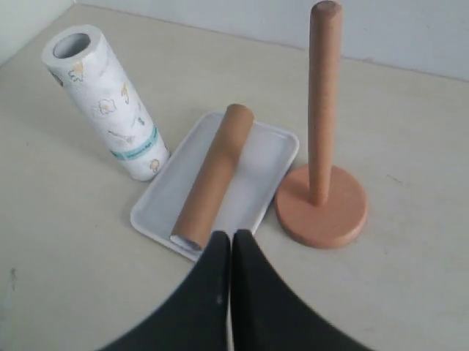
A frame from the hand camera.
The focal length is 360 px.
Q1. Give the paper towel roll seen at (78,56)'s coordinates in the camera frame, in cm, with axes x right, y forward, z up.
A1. (-18.5, 43.6, 12.4)

